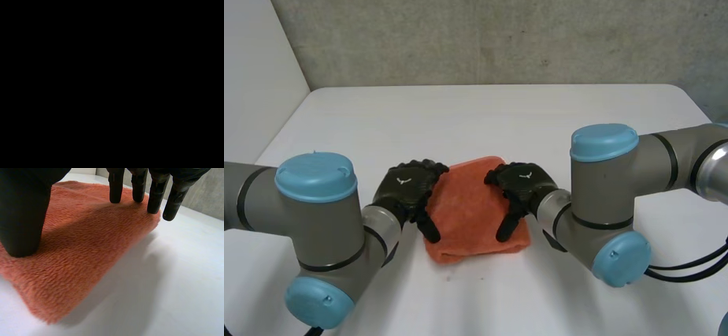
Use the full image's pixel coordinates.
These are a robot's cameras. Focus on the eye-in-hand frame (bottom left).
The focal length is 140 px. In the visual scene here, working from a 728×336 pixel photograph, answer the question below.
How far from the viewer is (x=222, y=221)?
1.627ft

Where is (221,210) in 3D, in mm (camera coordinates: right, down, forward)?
(404, -147, 498)

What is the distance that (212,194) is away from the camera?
501 mm

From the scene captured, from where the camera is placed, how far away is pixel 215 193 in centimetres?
49.4

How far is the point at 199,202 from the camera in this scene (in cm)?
53.4

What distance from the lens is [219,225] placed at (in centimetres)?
44.7

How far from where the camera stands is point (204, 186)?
0.510 m

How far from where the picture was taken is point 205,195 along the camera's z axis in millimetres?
515

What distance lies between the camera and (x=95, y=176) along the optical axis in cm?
76.9

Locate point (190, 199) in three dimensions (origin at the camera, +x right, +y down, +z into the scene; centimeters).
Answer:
(32.4, -20.7, 55.2)
